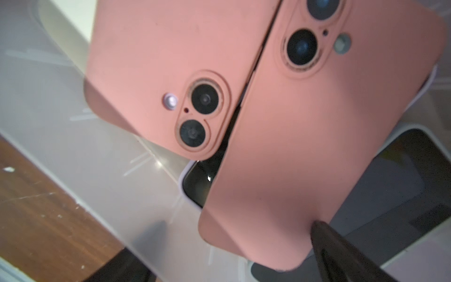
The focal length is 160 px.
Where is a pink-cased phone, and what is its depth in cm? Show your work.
Position in the image: (174, 53)
Edges: (94, 25), (245, 83)
Span in pixels = sqrt((245 - 94)**2 + (83 - 25)**2) = 162 px
Physical span ~ 6.7 cm
Depth = focal length * physical span / span in pixels = 160 * 6.7 / 162 = 6.6 cm
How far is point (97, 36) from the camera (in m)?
0.066
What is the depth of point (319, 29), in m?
0.066
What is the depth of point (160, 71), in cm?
6.8
